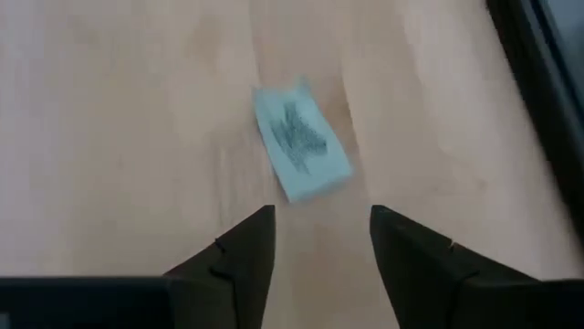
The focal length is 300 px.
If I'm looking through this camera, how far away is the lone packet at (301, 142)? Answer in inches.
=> 5.8 in, roughly.
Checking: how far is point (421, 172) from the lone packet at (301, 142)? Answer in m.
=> About 0.066 m.
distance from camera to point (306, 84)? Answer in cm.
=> Its depth is about 16.1 cm.
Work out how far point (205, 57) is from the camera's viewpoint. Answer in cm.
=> It's about 15.7 cm away.
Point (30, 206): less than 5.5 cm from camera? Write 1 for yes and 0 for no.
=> 0
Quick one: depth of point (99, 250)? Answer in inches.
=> I'd say 5.0 in.
